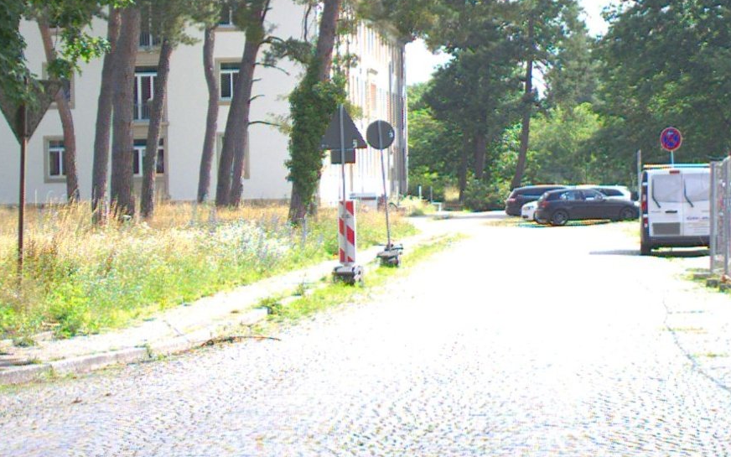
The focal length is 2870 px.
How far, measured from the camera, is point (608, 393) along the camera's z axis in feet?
67.9

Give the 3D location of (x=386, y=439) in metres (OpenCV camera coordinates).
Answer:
(0.13, 1.28, 17.52)

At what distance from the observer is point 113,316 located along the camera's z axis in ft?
103

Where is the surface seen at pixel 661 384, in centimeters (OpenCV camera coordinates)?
(223, 117, 2156)

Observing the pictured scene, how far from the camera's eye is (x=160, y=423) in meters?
19.1

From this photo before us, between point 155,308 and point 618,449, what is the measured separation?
18.5 m

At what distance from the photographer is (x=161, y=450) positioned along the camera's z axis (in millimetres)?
17066

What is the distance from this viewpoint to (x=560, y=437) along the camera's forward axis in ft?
57.2

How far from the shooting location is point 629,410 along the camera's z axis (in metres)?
19.1

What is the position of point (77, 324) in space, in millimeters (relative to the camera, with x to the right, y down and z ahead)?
(-3000, 994, 29919)

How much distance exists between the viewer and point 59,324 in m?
29.5

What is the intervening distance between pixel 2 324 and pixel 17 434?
9.18 m

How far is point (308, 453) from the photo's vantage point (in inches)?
663

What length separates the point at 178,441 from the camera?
57.9ft
